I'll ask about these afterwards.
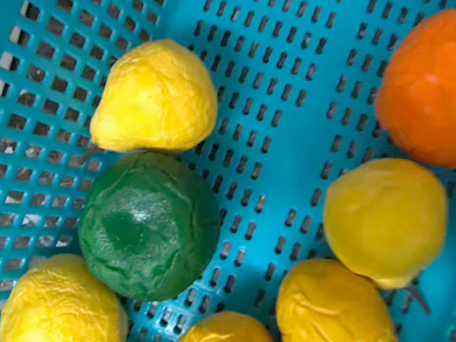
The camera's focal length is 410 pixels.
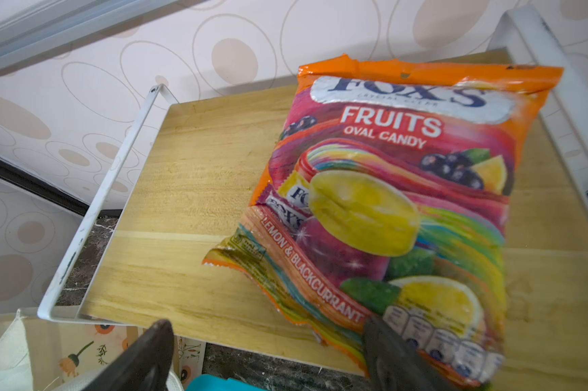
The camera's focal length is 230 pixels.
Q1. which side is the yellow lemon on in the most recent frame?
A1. Right.

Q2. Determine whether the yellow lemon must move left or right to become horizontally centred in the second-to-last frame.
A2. Right.

